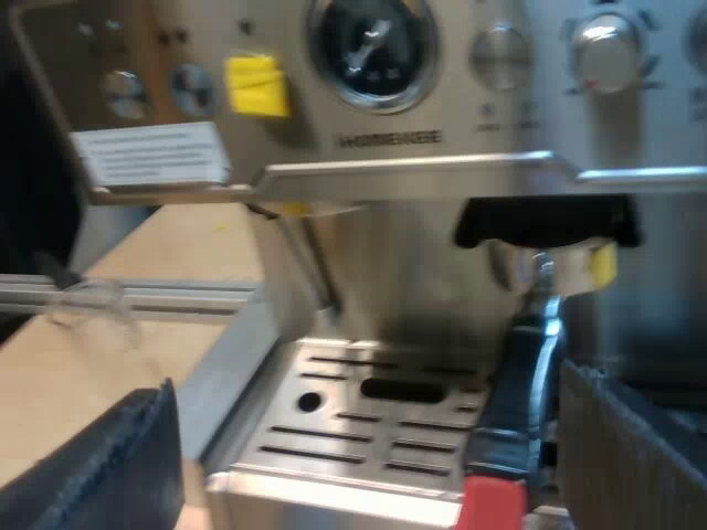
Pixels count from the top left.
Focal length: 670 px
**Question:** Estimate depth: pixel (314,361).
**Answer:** 453 mm

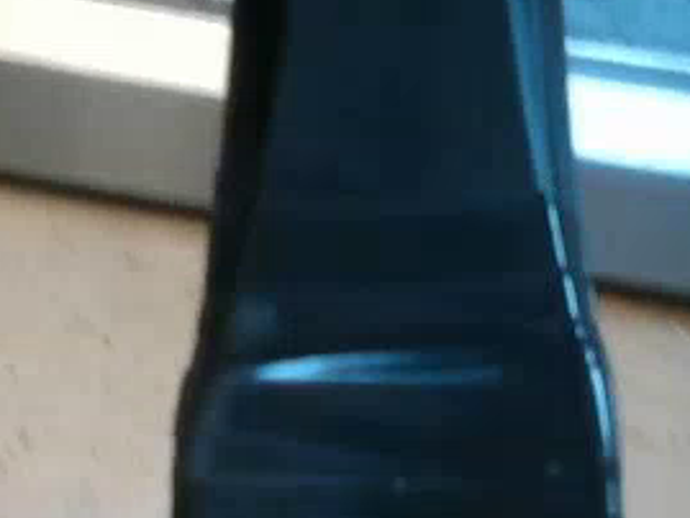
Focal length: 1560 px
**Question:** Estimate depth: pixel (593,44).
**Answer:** 238 mm

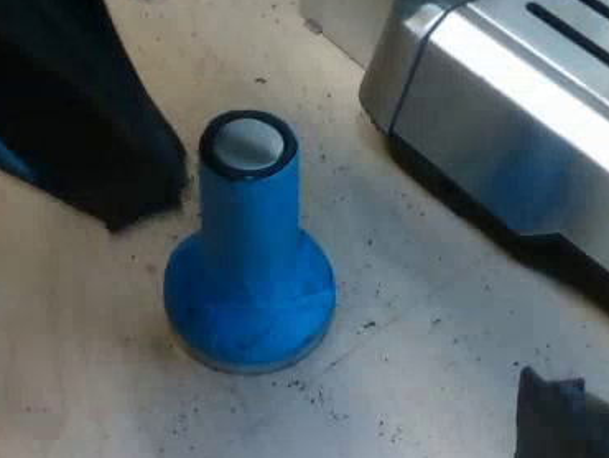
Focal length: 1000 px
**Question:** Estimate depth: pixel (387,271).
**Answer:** 311 mm

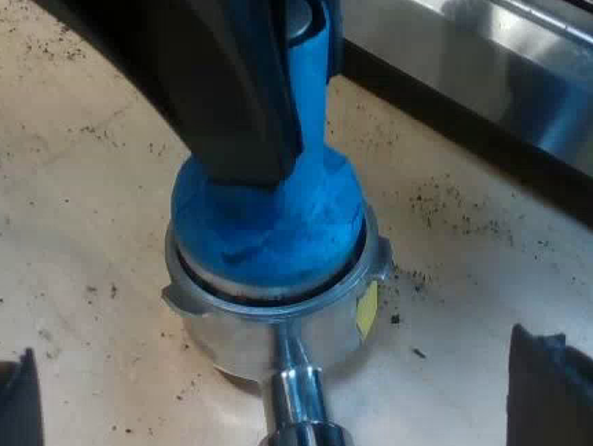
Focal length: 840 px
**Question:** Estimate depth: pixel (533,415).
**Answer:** 107 mm

